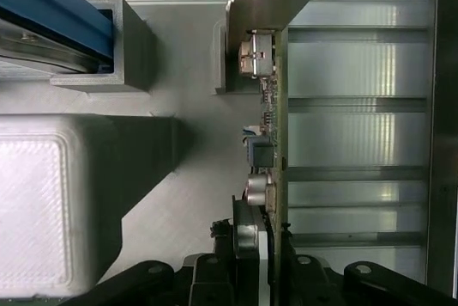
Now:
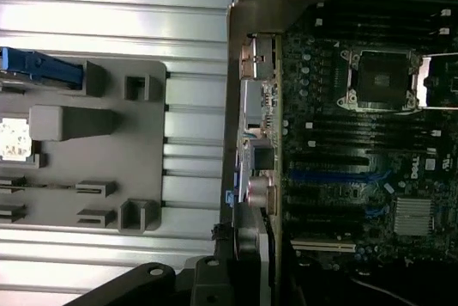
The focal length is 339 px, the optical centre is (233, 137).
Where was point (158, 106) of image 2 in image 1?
hidden
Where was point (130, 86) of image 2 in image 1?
[230, 57]
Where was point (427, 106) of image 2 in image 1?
out of view
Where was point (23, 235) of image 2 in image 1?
out of view
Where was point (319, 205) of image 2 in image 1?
out of view
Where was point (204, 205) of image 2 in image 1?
hidden
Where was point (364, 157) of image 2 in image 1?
out of view
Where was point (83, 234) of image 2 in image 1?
out of view
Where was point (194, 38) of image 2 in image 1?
out of view
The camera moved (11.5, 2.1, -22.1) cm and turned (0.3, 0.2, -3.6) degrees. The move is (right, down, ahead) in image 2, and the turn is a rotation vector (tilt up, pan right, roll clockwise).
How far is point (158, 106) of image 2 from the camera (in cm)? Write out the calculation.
Same point in image 1: hidden, so can't triangulate
Estimated depth ~ 41.0 cm
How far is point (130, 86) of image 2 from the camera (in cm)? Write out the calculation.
Same point in image 1: (230, 57)
Lens distortion: small
Without the rotation = (230, 57) rotated by (-0.3, -0.2, 3.6) degrees = (234, 59)
Parallax in x = 234 - 130 = 104 px
Pixels from centre = 234 - 233 = 1 px
Depth = (focal length * move right - pixels from centre * move ahead) / parallax = (339 * 11.5 - 1 * (-22.1)) / 104 = (3898.5 - (-22.1)) / 104 = 3920.6 / 104 = 37.7 cm
